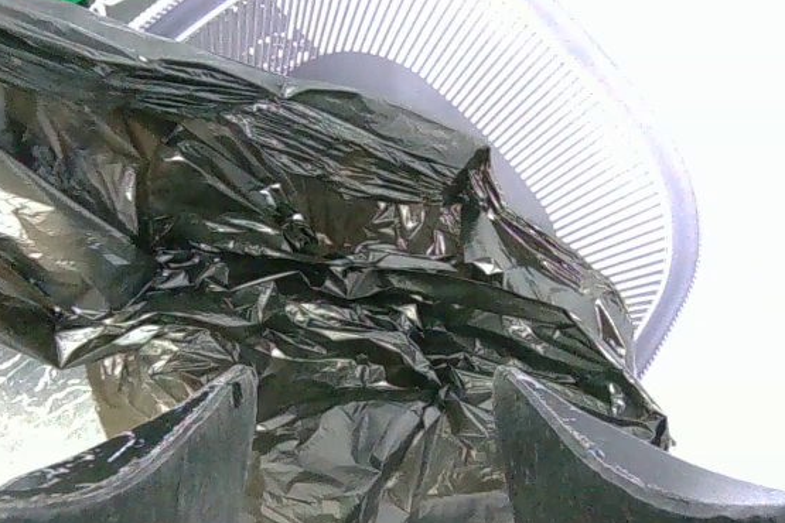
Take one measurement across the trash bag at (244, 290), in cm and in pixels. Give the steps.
Actual size ≈ 15.5 cm
Endpoints: (101, 414), (437, 124)
Apparent size = √((437 − 101)² + (414 − 124)²) = 444 px
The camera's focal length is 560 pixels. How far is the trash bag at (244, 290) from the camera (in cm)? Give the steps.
Distance from the camera = focal length × actual size / apparent size = 560 × 15.5 / 444 = 19.5 cm
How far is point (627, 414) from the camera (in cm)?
19.0
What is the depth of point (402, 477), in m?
0.17
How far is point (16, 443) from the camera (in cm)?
42.2
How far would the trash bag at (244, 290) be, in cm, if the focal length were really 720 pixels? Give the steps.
Distance from the camera = focal length × actual size / apparent size = 720 × 15.5 / 444 = 25.1 cm
